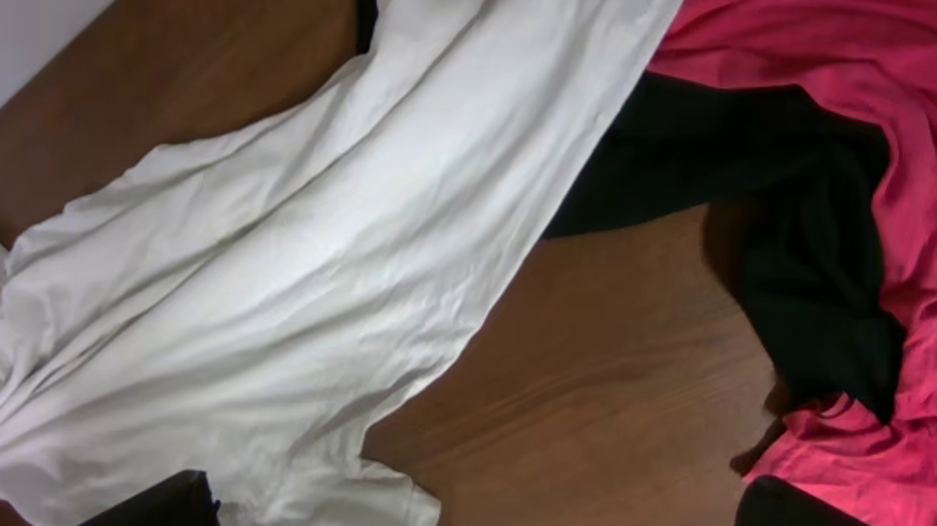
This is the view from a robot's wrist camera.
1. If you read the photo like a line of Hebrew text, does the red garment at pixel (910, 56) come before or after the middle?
before
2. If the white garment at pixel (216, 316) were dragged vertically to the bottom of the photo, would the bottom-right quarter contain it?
no
